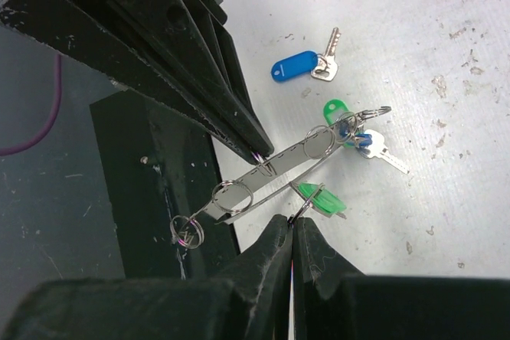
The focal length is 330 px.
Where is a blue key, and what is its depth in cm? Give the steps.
Pixel: (299, 63)
Endpoints: (271, 74), (317, 57)
Apparent size = √((317 - 271)² + (74 - 57)²) = 49 px
Real size ≈ 4.9 cm
Depth = focal length × real size / apparent size = 330 × 4.9 / 49 = 33.0 cm
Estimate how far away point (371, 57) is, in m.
0.314
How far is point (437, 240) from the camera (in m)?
0.290
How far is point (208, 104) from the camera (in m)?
0.157
